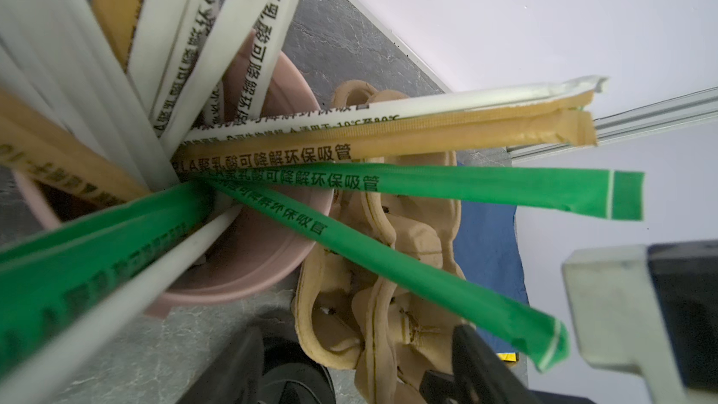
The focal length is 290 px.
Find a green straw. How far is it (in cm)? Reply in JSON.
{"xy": [602, 193], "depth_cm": 9.1}
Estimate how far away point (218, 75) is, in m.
0.110
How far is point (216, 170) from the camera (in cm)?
13.8
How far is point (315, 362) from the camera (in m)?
0.195
